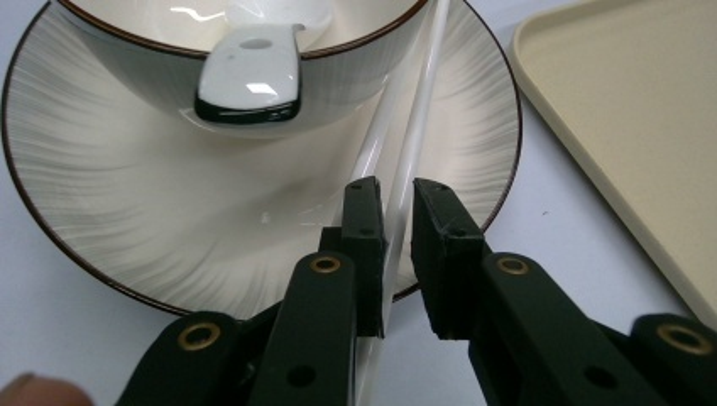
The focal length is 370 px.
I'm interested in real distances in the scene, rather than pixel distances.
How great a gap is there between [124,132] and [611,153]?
0.218m

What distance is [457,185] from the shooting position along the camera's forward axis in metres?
0.146

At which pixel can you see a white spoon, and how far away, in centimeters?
(251,76), 6.2 centimeters

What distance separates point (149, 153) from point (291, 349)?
5.11 inches

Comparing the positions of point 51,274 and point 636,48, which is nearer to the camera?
point 51,274

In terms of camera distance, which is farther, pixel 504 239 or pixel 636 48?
pixel 636 48

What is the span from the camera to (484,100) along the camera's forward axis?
6.15 inches

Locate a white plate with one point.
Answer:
(127, 195)

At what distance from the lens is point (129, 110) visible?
0.490 feet

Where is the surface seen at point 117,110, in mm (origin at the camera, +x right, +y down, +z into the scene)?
(-96, -37, 145)

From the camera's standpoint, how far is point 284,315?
57 mm

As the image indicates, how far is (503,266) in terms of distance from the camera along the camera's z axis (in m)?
0.070

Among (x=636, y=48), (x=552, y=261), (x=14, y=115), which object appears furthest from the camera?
(x=636, y=48)

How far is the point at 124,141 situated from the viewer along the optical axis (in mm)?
143

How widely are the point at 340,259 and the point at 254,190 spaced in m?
0.090

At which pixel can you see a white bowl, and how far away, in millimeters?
(153, 58), 81 millimeters

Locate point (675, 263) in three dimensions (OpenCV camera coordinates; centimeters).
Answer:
(12.7, 2.4, 14.6)

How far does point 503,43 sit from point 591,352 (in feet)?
0.646

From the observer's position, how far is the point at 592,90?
193mm

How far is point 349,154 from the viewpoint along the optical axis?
0.160 metres
